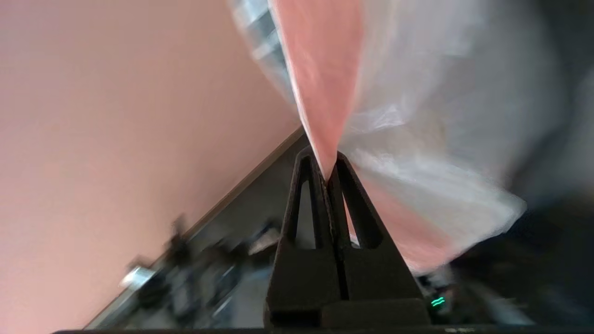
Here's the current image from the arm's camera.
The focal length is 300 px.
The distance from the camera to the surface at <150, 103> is 67.4 cm.
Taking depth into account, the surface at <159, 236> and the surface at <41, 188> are 26.6 cm apart.
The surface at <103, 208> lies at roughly 67.8 cm from the camera.
